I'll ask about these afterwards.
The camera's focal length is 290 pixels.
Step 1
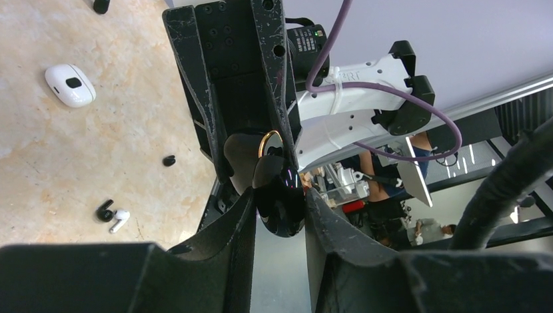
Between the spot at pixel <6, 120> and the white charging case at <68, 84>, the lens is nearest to the spot at pixel <6, 120>.
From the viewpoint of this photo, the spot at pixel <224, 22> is 8 in away.
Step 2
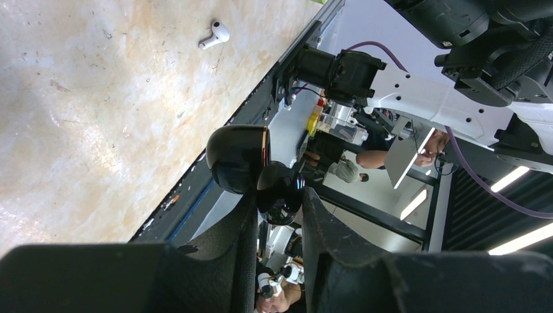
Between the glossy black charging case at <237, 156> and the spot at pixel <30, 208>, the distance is 5 in.
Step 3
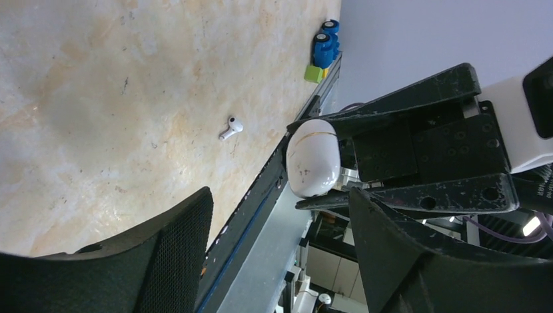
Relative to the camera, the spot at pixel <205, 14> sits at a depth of 9 in.
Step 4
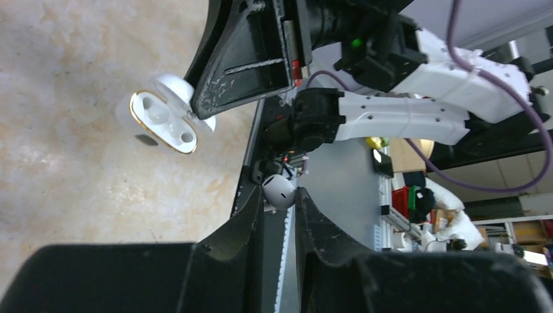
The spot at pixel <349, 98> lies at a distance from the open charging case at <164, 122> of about 12 in.
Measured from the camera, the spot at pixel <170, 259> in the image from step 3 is 4 in away.
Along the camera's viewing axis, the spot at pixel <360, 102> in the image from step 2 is 19 in out.
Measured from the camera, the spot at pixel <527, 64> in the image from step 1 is 29 in away.
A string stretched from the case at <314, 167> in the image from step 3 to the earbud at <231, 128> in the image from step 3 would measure 7 in.
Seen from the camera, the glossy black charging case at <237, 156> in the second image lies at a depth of 5 in.
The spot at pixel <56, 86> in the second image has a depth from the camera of 6 in.
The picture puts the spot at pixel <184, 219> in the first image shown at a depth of 19 in.
